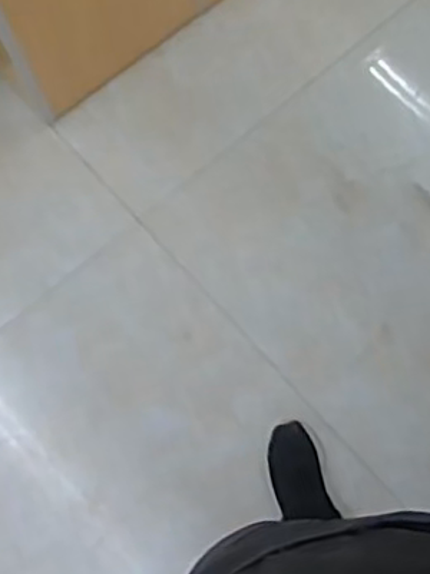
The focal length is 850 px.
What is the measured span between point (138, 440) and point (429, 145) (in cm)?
77.4

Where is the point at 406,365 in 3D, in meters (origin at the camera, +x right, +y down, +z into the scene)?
(0.333, 0.137, 1.464)

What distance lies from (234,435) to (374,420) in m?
0.245

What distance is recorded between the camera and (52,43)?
150.8cm

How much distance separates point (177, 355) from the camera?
154.7 cm

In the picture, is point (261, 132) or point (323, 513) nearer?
point (323, 513)

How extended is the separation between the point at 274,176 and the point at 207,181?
130 millimetres

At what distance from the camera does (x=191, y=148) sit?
1646 mm

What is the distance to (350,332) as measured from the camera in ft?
4.766

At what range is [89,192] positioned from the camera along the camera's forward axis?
1635 mm

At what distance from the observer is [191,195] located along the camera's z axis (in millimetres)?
1626

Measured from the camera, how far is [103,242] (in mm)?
1615

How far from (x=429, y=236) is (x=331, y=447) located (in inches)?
17.03

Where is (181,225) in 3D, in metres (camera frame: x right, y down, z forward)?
(-0.062, -0.117, 1.619)

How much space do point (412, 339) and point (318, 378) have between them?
0.606 feet

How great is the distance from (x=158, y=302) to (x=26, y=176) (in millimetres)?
360

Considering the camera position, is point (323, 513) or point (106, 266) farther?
point (106, 266)

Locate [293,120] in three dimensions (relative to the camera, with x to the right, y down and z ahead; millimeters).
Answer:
(150, -318, 1614)

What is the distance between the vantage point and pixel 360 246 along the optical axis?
1.551m

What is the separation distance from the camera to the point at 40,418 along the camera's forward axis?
1.522 m
